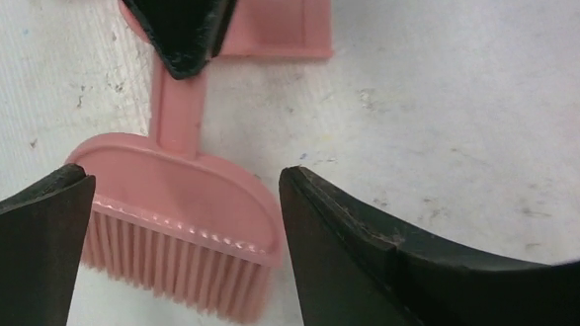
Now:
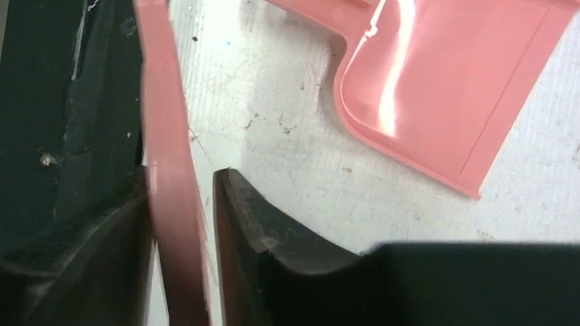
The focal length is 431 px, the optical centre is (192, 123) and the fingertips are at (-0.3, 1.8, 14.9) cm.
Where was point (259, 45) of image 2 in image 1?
[55, 19]
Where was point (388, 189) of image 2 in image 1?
[246, 95]
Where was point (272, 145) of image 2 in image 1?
[111, 111]
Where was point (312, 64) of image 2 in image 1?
[113, 9]
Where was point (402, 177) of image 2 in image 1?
[253, 76]
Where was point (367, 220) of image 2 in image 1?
[242, 139]
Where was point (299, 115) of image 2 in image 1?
[124, 65]
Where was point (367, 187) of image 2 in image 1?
[223, 104]
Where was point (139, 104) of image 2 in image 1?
out of view
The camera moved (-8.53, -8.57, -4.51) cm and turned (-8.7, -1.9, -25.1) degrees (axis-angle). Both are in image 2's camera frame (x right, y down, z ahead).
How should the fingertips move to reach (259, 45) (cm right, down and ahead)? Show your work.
Same point in image 1: (55, 19)
Lens distortion: small
With the camera's turn undone = (55, 19) rotated by (8.7, 1.9, 25.1) degrees = (137, -99)
Disparity in y = -99 - 45 = -144 px
Pixels from centre = -99 - 123 = -222 px
Depth = (focal length * move down - pixels from centre * move ahead) / disparity = (431 * (-8.57) - (-222) * (-4.51)) / (-144) = (-3693.67 - 1001.22) / (-144) = -4694.89 / (-144) = 32.6 cm
Right of the camera = (x - centre x) * depth / focal length = (259 - 192) * 32.6 / 431 = 5.1 cm
Down from the camera = (y - centre y) * depth / focal length = (45 - 123) * 32.6 / 431 = -5.9 cm
Offset = (right, down, depth) - fingertips = (5.1, -5.9, 32.6) - (-0.3, 1.8, 14.9) = (5.4, -7.7, 17.7) cm
Between the fingers? no
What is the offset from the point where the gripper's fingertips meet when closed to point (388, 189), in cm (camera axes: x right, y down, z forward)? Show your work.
Same point in image 1: (246, 95)
Lens distortion: small
With the camera's turn undone = (246, 95) rotated by (8.7, 1.9, 25.1) degrees = (282, 59)
Disparity in y = 59 - 189 = -130 px
Pixels from centre = 59 - 123 = -64 px
Depth = (focal length * move down - pixels from centre * move ahead) / disparity = (431 * (-8.57) - (-64) * (-4.51)) / (-130) = (-3693.67 - 288.64) / (-130) = -3982.31 / (-130) = 30.6 cm
Right of the camera ~ 14.1 cm
Down from the camera ~ 4.7 cm
Offset = (right, down, depth) - fingertips = (14.1, 4.7, 30.6) - (-0.3, 1.8, 14.9) = (14.4, 2.9, 15.7) cm
Between the fingers? no
